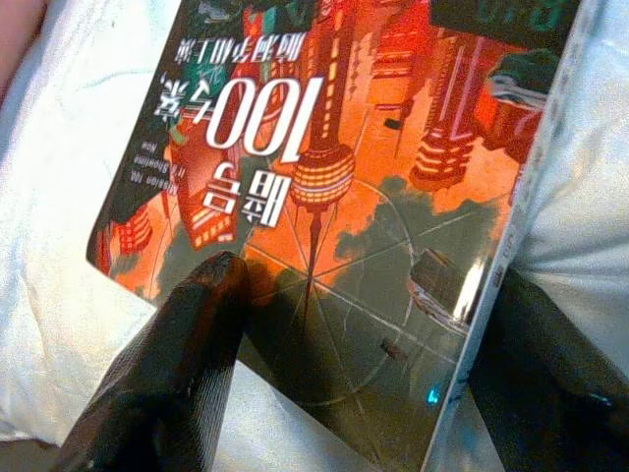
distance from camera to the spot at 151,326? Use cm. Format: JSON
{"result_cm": 7.0}
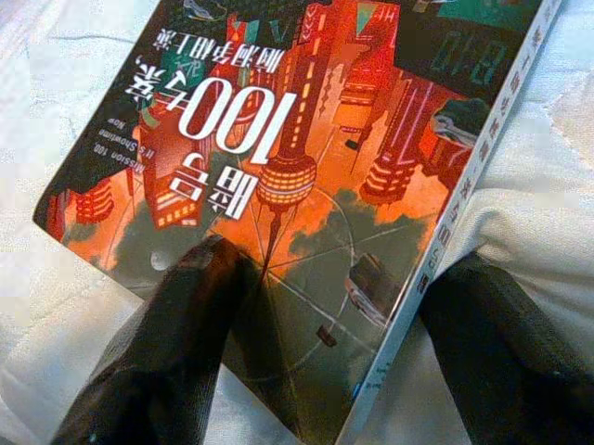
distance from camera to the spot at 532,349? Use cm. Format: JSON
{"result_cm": 6.2}
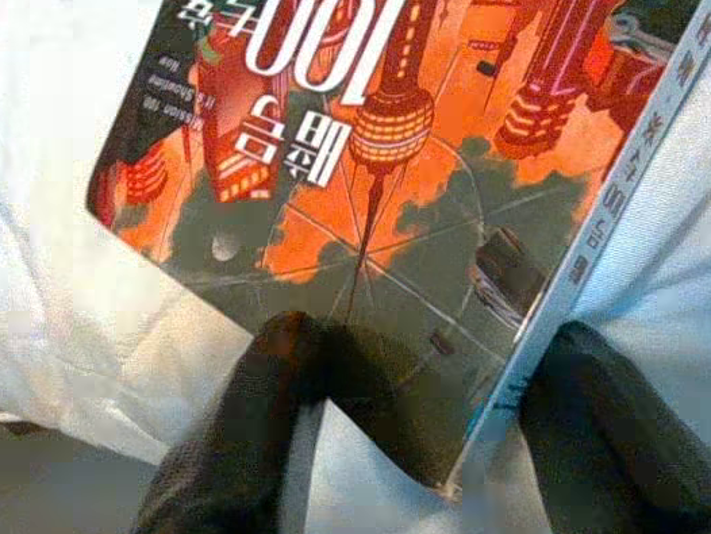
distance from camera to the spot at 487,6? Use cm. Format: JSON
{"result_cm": 9.1}
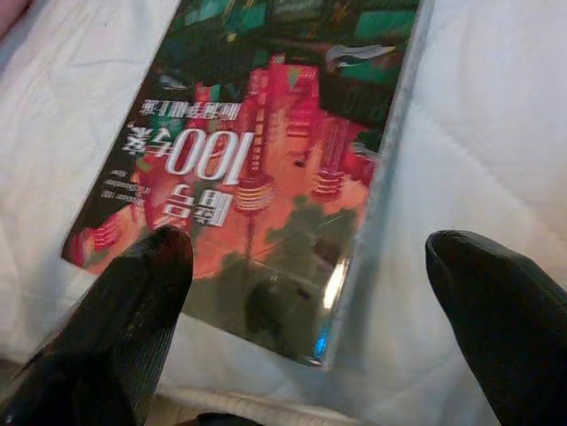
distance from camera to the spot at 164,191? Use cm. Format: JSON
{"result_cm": 15.5}
